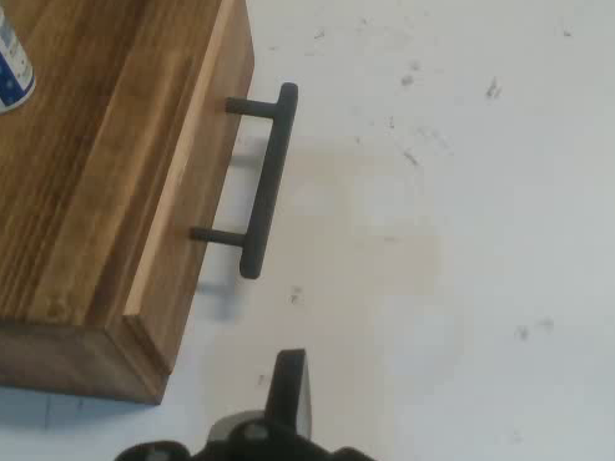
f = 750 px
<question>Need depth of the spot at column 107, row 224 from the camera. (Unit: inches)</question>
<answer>19 in</answer>
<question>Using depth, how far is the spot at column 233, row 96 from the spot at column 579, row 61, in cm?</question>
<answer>33 cm</answer>
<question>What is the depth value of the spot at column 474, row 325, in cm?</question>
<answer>58 cm</answer>
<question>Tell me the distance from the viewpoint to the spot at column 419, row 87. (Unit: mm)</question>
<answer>708 mm</answer>
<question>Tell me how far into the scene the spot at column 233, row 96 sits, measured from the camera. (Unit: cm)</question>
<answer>66 cm</answer>
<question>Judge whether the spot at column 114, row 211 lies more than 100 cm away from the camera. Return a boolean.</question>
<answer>false</answer>
